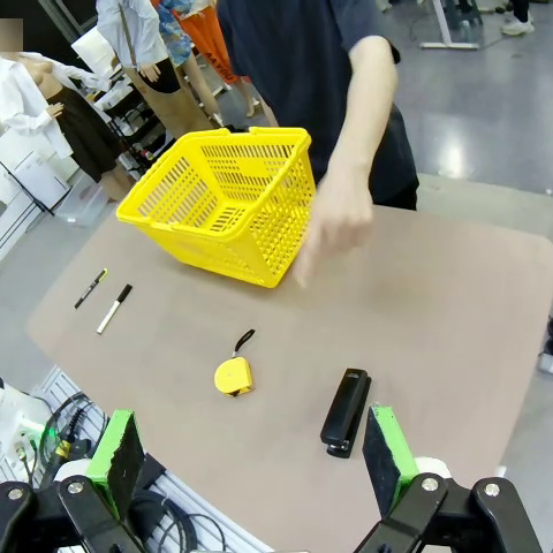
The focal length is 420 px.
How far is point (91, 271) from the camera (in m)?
1.097
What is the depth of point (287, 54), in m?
0.775
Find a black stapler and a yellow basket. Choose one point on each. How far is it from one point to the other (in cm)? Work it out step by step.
Black stapler: pixel (347, 406), depth ≈ 51.6 cm
Yellow basket: pixel (225, 201), depth ≈ 96.5 cm
Gap in the image plane ≈ 39.8 cm
Depth gap = 96.5 - 51.6 = 44.9 cm
Distance = sqrt(gap in the image plane^2 + depth gap^2) = sqrt(39.8^2 + 44.9^2) = 60.0 cm
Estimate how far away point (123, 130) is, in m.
3.035
